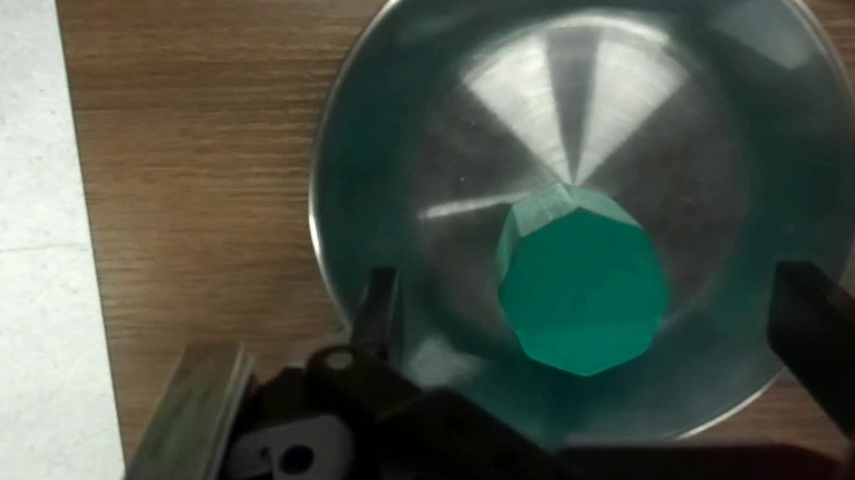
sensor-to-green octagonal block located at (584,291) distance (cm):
14.5
